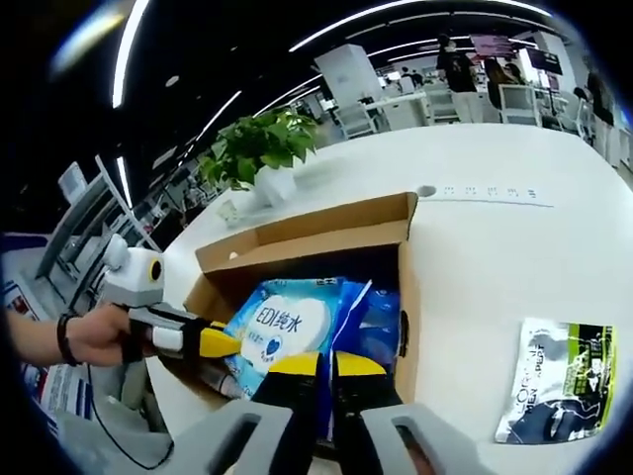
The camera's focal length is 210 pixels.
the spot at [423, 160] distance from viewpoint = 45.2 centimeters
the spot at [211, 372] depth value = 20.7 centimeters
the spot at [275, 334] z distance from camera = 15.0 centimeters
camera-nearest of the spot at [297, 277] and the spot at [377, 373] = the spot at [377, 373]
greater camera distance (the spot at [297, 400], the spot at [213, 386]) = the spot at [213, 386]
